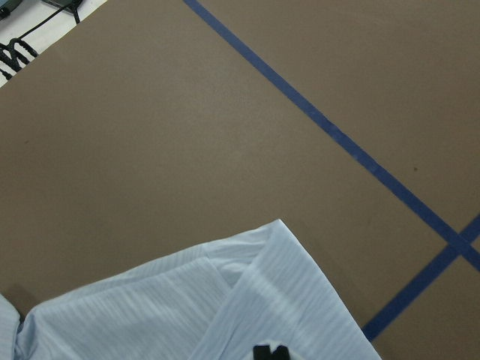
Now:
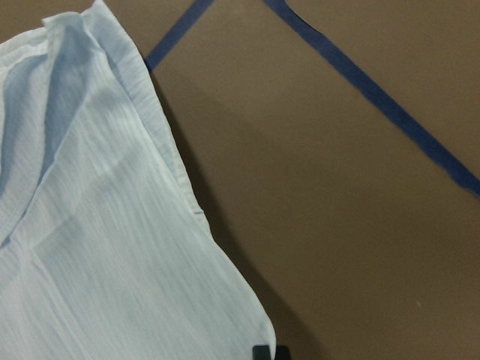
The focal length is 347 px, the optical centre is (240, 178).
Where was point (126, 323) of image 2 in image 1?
out of view
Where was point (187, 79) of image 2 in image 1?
[417, 349]
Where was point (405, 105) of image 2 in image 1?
out of view
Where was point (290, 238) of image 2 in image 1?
out of view
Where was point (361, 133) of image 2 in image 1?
out of view
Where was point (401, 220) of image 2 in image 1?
out of view
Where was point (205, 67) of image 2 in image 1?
[437, 340]
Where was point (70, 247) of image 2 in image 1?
out of view
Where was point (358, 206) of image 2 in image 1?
out of view
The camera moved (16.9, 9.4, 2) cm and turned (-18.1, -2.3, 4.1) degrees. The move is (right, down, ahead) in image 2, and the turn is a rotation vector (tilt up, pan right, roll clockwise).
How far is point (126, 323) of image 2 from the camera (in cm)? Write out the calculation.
In image 1: out of view, so can't triangulate
Depth ≈ 22.9 cm
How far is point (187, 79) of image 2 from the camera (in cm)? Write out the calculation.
In image 1: (417, 349)
Lens distortion: small
With the camera's turn undone = (417, 349) rotated by (18.1, 2.3, -4.1) degrees = (425, 218)
Shift in x = 425 - 187 = 238 px
Pixels from centre = 425 - 240 = 185 px
Depth = (focal length × move right - pixels from centre × move ahead) / shift = (347 × 16.9 - 185 × 2) / 238 = (5864.3 - 370) / 238 = 5494.3 / 238 = 23.1 cm
